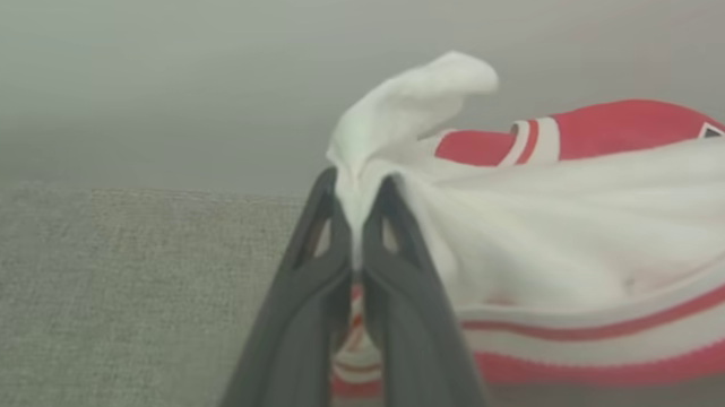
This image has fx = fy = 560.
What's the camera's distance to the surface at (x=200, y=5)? About 33 cm.
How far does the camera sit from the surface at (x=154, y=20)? About 34 cm.
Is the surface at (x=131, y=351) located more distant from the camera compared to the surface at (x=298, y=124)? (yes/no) No.
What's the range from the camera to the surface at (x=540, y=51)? About 33 cm.
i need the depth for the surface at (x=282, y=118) About 39 cm.
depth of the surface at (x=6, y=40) About 36 cm.
